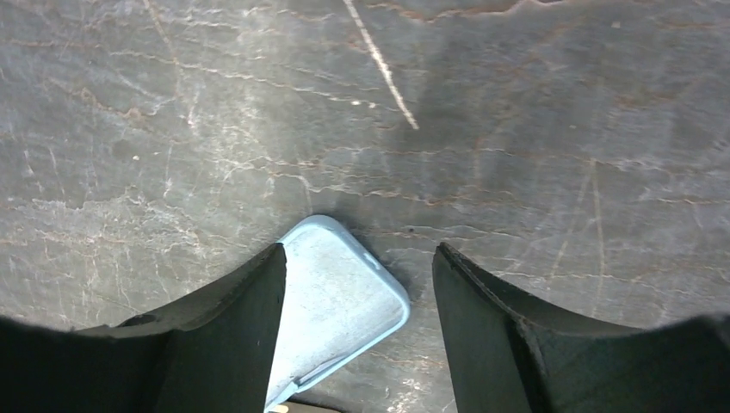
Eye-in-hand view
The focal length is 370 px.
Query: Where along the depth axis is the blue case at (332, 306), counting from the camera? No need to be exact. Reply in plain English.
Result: About 8 inches from the camera.
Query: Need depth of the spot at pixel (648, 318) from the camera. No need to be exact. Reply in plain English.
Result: Looks like 7 inches.
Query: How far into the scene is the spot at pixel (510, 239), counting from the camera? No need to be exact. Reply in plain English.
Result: 7 inches from the camera.
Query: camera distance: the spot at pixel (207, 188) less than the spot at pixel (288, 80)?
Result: No.
